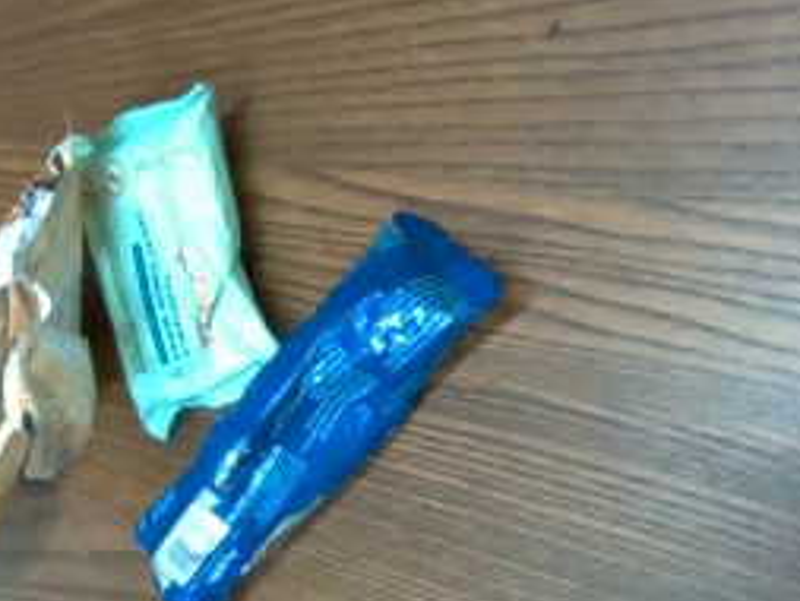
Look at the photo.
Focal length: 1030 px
Suppose the camera faces due south. Is the blue packet at (x=327, y=403) on the east or west side of the green packet at (x=194, y=333)? Answer in JSON.
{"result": "west"}
If the blue packet at (x=327, y=403) drifted to the right in the image, would it gain clearance from the green packet at (x=194, y=333)? Answer in JSON.
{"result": "yes"}
